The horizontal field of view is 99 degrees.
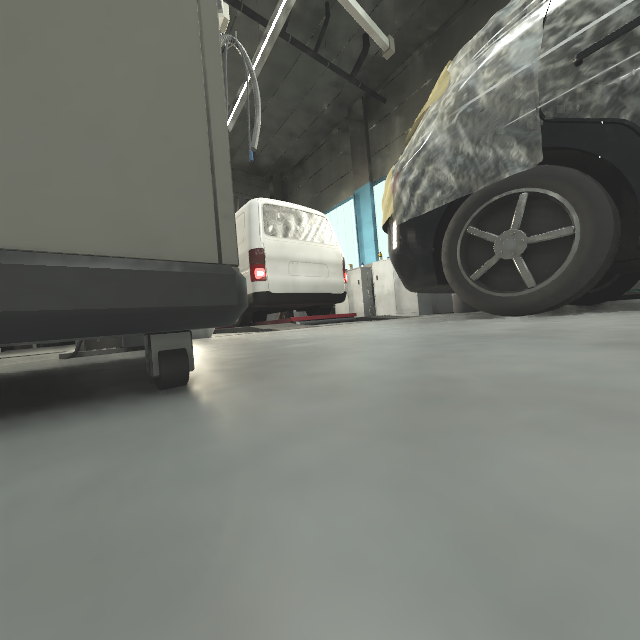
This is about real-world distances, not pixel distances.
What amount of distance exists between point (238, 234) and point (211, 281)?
13.553 feet

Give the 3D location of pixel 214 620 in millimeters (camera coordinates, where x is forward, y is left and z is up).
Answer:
(54, 21, -60)

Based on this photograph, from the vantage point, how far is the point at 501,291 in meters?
1.305

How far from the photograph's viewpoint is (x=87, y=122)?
0.208 metres

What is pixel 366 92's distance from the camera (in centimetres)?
552.9

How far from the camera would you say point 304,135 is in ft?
24.060

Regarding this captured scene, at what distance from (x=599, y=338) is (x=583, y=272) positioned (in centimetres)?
94.4

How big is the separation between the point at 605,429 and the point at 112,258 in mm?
317

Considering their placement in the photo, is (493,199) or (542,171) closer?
(542,171)

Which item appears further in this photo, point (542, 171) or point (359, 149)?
point (359, 149)

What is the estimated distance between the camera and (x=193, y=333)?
6.720ft

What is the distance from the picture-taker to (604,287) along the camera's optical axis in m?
2.135

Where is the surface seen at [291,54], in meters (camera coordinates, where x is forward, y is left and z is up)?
(5.095, 0.534, 4.975)

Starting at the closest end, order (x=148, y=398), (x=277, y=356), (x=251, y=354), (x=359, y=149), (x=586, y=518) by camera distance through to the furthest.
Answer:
(x=586, y=518), (x=148, y=398), (x=277, y=356), (x=251, y=354), (x=359, y=149)

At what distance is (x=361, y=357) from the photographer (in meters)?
0.393

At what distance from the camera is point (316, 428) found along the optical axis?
0.146 meters

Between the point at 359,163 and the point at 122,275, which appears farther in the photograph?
the point at 359,163

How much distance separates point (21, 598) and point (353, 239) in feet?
23.599

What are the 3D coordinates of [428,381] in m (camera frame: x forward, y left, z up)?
(0.225, -0.090, -0.051)

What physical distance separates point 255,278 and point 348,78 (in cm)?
454.0

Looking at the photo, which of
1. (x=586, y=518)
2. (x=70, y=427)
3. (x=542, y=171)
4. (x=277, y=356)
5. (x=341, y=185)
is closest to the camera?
(x=586, y=518)

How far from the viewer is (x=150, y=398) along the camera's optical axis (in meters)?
0.249
